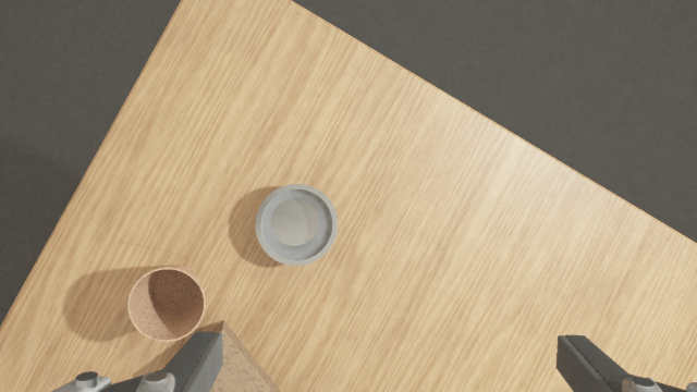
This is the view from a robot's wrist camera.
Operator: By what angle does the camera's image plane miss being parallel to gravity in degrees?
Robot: 80
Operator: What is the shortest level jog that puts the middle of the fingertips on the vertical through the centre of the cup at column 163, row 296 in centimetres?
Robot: 9.9
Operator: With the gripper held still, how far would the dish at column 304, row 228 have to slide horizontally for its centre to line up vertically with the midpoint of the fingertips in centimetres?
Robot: 0.6
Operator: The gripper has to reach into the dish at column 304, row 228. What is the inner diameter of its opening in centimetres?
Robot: 5.3
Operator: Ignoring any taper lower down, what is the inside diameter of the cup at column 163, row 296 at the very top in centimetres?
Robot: 4.7
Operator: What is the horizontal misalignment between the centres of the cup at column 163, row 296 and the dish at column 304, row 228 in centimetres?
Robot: 10.1
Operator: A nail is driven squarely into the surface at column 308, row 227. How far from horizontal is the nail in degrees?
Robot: 90
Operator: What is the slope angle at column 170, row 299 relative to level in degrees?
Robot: 1
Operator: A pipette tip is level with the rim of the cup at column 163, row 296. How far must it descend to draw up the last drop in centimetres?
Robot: 5.5
